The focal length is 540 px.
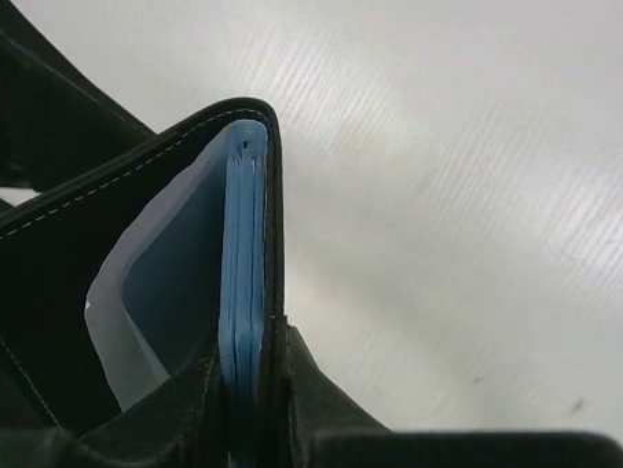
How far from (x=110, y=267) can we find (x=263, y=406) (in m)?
0.05

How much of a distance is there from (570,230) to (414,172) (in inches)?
4.08

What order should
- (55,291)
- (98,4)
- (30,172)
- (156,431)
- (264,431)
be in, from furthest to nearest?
(98,4), (30,172), (55,291), (264,431), (156,431)

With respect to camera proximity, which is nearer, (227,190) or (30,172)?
(227,190)

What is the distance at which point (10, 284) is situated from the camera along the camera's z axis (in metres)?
0.12

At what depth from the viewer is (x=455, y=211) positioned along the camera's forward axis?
363mm

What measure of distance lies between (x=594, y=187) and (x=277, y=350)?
0.31m

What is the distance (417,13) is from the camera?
1.203 ft

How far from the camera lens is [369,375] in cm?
37.7

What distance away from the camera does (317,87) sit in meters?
0.38

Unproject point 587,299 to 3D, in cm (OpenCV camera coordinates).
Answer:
(17.4, 4.2, 34.8)

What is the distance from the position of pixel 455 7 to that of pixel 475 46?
2.8 cm

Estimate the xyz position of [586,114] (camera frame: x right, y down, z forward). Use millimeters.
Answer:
(169, -73, 347)

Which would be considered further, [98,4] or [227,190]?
[98,4]

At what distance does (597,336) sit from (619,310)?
0.068ft

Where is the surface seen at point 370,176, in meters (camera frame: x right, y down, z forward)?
(0.040, -0.038, 0.375)

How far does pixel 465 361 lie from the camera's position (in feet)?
1.19

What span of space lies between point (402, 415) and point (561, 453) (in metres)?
0.36

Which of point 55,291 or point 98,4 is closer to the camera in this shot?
point 55,291

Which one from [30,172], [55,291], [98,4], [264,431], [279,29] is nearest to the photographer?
[264,431]

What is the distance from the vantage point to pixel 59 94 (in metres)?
0.15

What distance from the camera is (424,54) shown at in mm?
366

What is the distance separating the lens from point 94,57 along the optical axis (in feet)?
1.37
